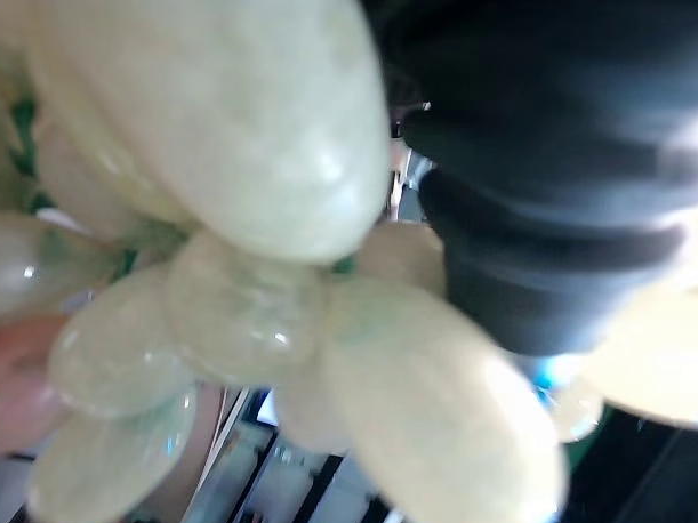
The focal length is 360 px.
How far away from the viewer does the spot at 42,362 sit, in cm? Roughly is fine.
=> 8 cm
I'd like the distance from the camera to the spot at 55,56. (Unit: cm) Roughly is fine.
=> 7 cm
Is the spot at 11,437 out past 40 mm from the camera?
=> yes
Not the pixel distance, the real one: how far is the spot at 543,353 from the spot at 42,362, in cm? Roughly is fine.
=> 11 cm
